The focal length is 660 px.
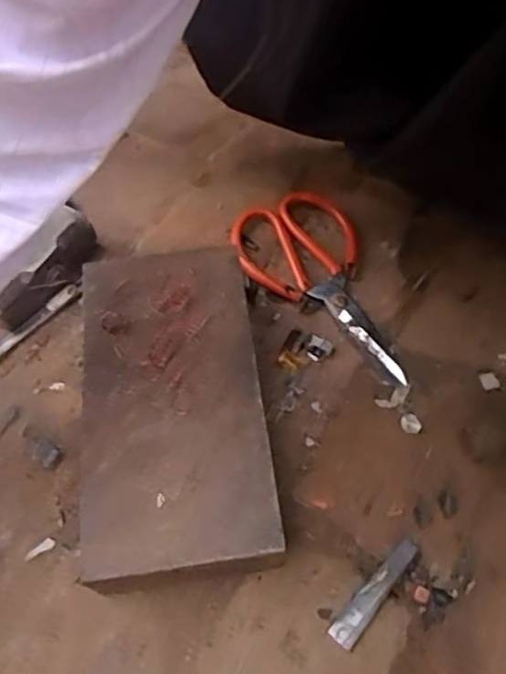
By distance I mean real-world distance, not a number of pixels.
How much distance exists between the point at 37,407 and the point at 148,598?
162 millimetres

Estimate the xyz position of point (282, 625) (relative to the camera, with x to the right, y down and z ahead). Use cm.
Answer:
(1.9, 18.0, 43.4)

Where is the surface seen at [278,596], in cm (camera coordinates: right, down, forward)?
(1.6, 16.5, 44.2)

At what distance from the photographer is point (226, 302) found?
0.48 meters

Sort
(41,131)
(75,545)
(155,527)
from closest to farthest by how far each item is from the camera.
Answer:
1. (41,131)
2. (155,527)
3. (75,545)

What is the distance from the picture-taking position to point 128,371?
0.46m

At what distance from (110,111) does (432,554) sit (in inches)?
13.69

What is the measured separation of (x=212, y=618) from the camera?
1.432ft

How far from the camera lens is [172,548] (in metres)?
0.40

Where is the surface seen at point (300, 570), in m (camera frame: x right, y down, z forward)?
(0.032, 0.152, 0.449)

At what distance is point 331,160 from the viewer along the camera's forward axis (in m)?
0.64

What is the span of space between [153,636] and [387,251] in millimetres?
348

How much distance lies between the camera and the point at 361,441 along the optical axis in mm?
488

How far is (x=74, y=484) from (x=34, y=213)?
24.0cm

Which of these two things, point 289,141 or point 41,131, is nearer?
point 41,131

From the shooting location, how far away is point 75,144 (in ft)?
0.97

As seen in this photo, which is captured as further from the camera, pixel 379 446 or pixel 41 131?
pixel 379 446

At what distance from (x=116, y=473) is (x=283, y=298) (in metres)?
0.21

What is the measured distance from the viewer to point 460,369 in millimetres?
518

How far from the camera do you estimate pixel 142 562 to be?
15.64 inches

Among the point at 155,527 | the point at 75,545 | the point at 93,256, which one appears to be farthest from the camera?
the point at 93,256

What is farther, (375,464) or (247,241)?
(247,241)

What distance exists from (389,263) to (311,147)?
160 mm
